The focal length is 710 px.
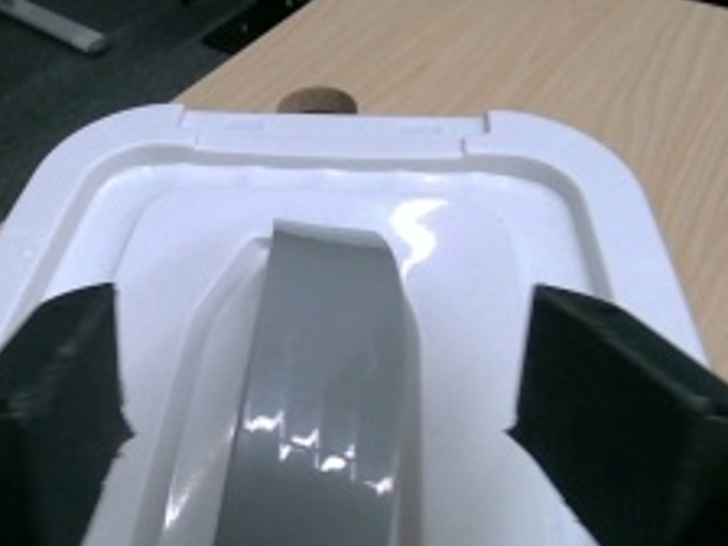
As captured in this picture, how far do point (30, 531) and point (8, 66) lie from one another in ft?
6.465

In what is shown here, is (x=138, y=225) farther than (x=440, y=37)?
No

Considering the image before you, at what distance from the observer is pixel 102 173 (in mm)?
199

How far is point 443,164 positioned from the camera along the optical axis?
0.666ft

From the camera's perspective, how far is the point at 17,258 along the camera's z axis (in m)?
0.173

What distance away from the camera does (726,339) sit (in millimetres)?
334

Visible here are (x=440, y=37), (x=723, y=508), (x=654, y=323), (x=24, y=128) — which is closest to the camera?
(x=723, y=508)

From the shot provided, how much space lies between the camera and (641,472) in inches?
3.17

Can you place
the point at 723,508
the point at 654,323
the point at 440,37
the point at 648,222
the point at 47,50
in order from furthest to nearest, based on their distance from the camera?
the point at 47,50 → the point at 440,37 → the point at 648,222 → the point at 654,323 → the point at 723,508

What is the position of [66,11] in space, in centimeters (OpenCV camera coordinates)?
(-84.6, -74.7, 191.8)

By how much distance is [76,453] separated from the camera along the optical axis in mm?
74

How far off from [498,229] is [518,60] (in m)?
0.326

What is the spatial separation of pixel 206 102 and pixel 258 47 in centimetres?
7.2

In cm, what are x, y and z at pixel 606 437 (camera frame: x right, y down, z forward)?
(2.8, 1.9, 8.7)

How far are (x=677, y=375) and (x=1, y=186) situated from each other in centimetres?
156.6

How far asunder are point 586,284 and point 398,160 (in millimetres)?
61

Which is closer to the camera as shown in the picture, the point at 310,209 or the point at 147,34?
the point at 310,209

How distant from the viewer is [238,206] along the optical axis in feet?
0.654

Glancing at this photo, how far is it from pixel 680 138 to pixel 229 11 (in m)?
1.703

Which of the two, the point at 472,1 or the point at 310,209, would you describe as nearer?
the point at 310,209

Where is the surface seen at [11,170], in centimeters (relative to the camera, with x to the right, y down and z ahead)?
(-76.5, -22.4, 144.3)

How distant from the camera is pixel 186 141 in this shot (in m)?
0.205

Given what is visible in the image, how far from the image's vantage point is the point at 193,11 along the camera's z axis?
6.272ft
